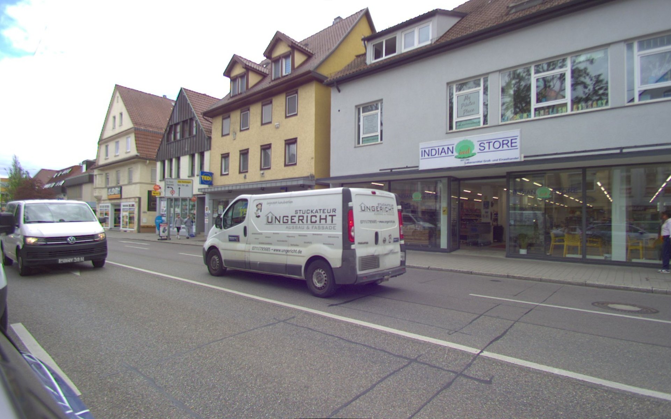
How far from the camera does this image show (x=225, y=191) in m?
22.9

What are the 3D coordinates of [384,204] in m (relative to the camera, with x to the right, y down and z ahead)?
(0.84, -0.06, 5.36)

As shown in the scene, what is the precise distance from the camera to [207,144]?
25.3 metres

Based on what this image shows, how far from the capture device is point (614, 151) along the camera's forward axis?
10.3 meters

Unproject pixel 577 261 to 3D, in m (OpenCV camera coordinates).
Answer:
(7.75, 1.61, 10.92)

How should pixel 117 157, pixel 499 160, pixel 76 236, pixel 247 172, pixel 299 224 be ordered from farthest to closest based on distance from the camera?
pixel 117 157 → pixel 247 172 → pixel 499 160 → pixel 76 236 → pixel 299 224

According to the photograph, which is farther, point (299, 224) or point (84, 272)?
point (84, 272)

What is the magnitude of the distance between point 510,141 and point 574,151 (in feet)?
5.83

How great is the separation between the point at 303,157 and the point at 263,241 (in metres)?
12.2

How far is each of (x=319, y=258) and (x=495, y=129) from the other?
951 cm

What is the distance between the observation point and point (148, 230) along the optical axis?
3392 cm

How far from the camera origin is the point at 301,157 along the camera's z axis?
18998mm

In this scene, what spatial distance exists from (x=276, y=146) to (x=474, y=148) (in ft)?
38.6

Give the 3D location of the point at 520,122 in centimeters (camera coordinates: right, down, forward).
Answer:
(651, -286, 1196)

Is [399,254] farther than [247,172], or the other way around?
[247,172]

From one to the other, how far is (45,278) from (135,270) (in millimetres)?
1892

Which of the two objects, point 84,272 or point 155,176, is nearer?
point 84,272

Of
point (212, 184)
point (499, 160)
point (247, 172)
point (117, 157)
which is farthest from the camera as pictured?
point (117, 157)

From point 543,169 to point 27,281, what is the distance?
14.8 metres

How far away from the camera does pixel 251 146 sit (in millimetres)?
22037

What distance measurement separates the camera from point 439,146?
504 inches

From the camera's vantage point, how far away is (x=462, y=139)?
40.2 ft

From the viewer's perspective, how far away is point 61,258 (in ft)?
30.2
